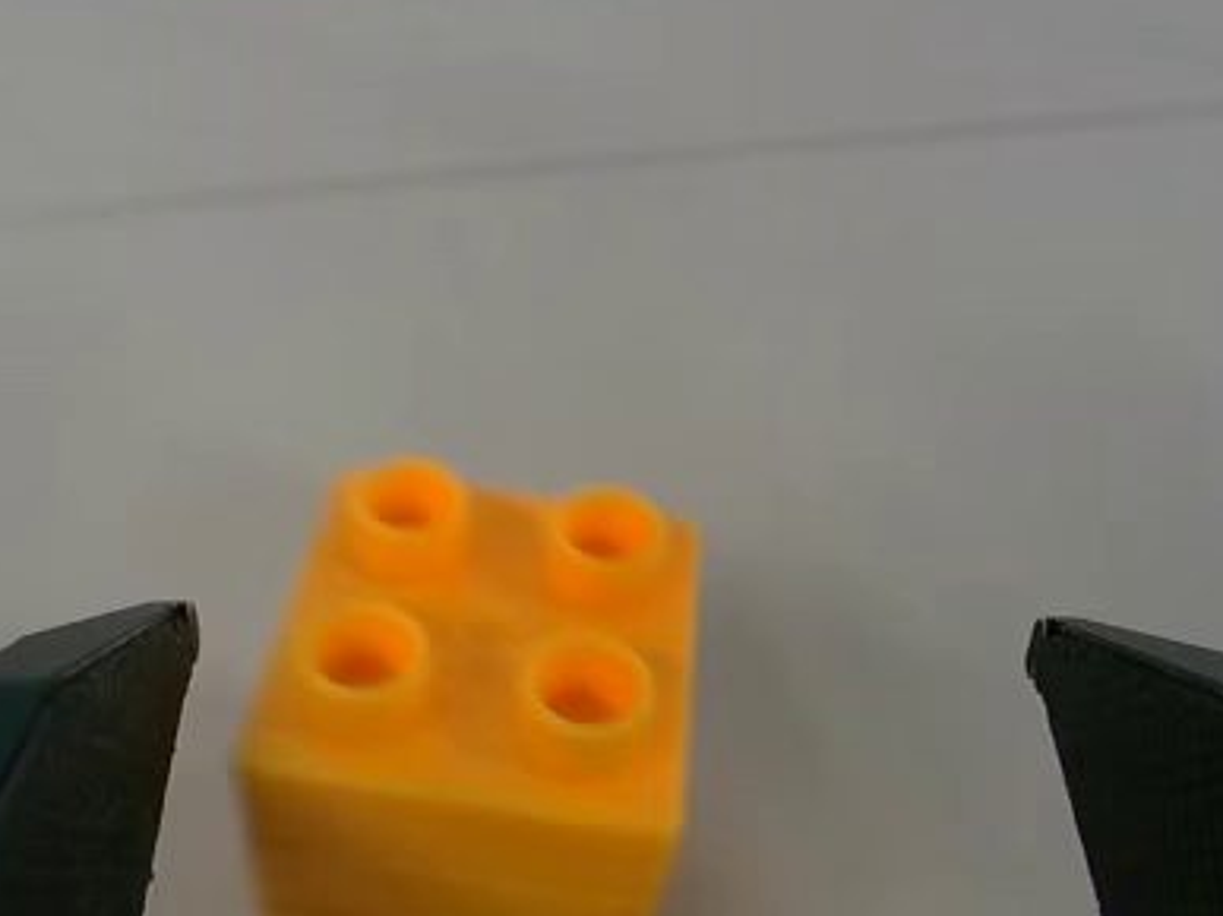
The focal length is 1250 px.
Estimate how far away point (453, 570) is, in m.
0.108
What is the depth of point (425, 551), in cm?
10.5
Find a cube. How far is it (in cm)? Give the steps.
Position in the image: (472, 747)
Edge pixels: (247, 723), (682, 785)
Size in pixels = sqrt((682 - 247)**2 + (785 - 723)**2) = 439 px
Real size ~ 3.4 cm
Distance = focal length * real size / size in pixels = 1250 * 3.4 / 439 = 9.7 cm
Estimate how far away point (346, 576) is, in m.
0.107
